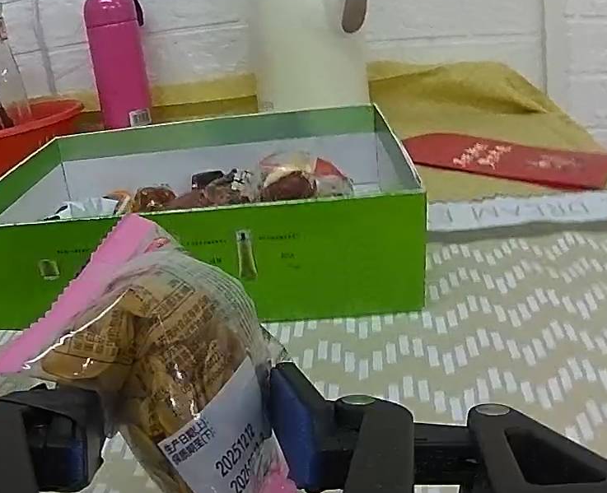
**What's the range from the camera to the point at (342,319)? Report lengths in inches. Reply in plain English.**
Approximately 13.1 inches.

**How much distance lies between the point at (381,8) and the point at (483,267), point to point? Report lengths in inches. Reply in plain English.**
It's about 18.8 inches.

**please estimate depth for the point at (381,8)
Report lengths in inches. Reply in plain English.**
28.9 inches from the camera.

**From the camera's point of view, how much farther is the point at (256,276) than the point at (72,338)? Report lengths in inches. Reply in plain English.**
The point at (256,276) is 8.3 inches farther back.

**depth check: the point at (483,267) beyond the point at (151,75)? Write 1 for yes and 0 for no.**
0

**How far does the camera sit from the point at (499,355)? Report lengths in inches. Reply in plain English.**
11.4 inches.

